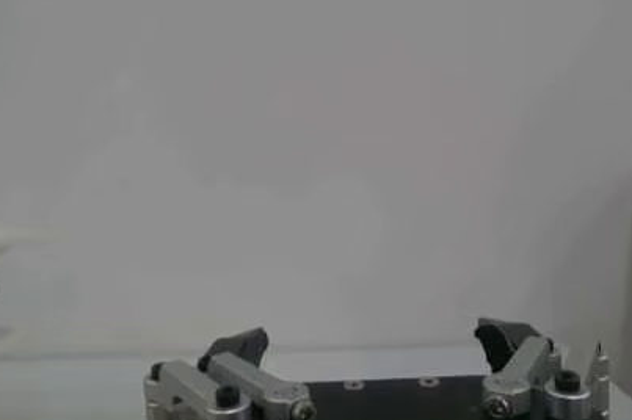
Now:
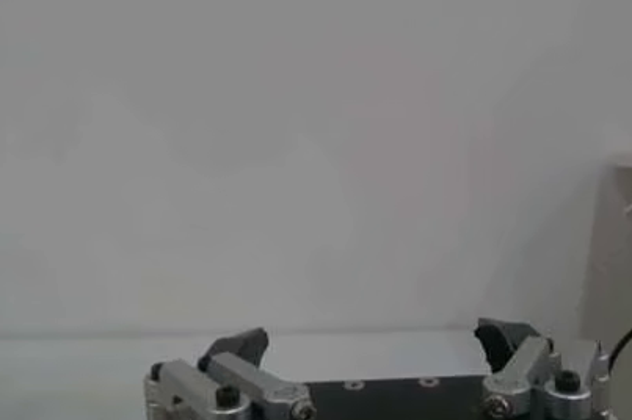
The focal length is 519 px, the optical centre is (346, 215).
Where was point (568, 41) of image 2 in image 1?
[602, 52]
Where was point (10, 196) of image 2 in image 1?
[49, 220]
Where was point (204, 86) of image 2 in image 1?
[238, 107]
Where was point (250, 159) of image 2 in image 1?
[284, 178]
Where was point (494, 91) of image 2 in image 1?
[529, 104]
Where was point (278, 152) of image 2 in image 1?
[312, 171]
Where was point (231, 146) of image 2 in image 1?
[265, 165]
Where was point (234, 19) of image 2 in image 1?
[267, 40]
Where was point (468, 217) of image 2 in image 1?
[505, 231]
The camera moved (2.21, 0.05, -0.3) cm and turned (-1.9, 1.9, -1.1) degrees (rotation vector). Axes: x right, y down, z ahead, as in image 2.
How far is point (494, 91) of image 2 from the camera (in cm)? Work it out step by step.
In image 1: (529, 104)
Lens distortion: small
Without the rotation = (529, 104) rotated by (1.9, -1.9, 1.1) degrees = (513, 91)
Disparity in x = 513 - 494 = 19 px
Pixels from centre = 513 - 346 = 167 px
Depth = (focal length * move right - pixels from centre * move ahead) / disparity = (519 * 2.21 - 167 * (-0.3)) / 19 = (1146.99 - (-50.1)) / 19 = 1197.09 / 19 = 63.0 cm
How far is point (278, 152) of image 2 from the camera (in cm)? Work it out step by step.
In image 1: (312, 171)
Lens distortion: small
Without the rotation = (312, 171) rotated by (1.9, -1.9, 1.1) degrees = (296, 153)
Disparity in x = 296 - 278 = 18 px
Pixels from centre = 296 - 346 = -50 px
Depth = (focal length * move right - pixels from centre * move ahead) / disparity = (519 * 2.21 - (-50) * (-0.3)) / 18 = (1146.99 - 15) / 18 = 1131.99 / 18 = 62.9 cm
